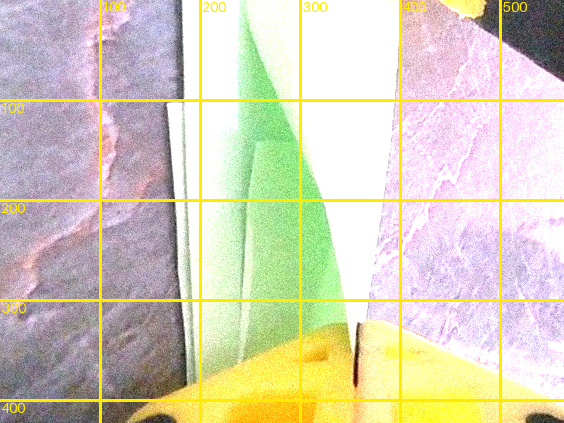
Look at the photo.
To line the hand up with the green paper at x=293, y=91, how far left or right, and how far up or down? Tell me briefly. Slide 1.2 cm to the left and 4.0 cm up.
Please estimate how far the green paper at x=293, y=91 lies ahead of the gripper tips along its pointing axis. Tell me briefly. 1.8 cm forward.
